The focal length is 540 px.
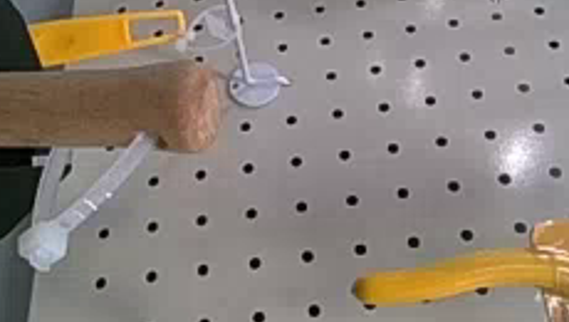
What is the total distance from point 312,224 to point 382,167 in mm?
53

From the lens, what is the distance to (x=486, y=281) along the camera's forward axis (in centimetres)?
19.2

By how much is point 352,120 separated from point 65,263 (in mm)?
188

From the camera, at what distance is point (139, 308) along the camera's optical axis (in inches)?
11.54

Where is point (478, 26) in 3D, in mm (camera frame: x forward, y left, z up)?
(352, -130, 91)

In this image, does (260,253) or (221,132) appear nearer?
(260,253)

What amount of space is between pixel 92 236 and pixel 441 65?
0.239m

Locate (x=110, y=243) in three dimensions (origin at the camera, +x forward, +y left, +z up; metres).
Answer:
(0.311, 0.100, -0.047)

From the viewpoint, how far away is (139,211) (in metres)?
0.318

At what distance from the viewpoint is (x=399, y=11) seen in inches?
14.35

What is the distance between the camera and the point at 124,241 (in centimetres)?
31.1

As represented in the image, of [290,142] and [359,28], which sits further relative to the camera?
[359,28]

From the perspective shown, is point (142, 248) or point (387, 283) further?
point (142, 248)

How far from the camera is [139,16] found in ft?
0.933

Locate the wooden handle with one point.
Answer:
[60, 105]

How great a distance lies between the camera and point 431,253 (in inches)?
11.40

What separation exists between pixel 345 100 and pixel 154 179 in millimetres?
128

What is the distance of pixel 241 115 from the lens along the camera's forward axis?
1.118ft
